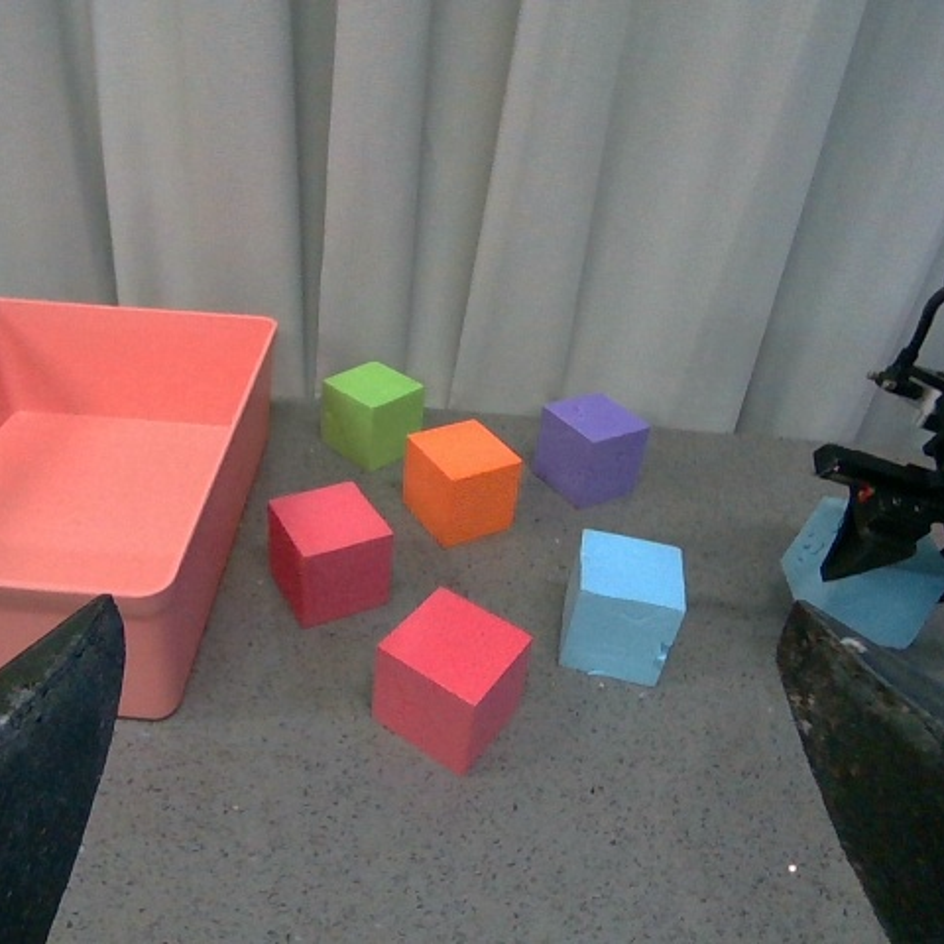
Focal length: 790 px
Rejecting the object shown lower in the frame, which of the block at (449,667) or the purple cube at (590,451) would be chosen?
The purple cube.
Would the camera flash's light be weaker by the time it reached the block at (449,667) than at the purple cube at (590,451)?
No.
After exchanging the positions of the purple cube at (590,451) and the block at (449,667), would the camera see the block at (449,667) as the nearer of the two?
No.
